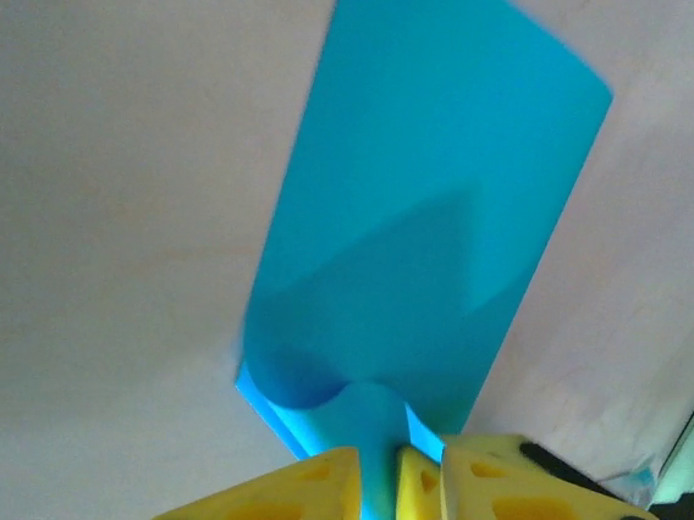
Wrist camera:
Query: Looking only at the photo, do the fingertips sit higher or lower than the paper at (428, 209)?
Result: lower
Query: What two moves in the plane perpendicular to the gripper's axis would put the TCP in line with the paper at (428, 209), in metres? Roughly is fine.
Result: right: 0.01 / up: 0.04
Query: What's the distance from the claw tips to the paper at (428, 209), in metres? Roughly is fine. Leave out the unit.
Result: 0.06
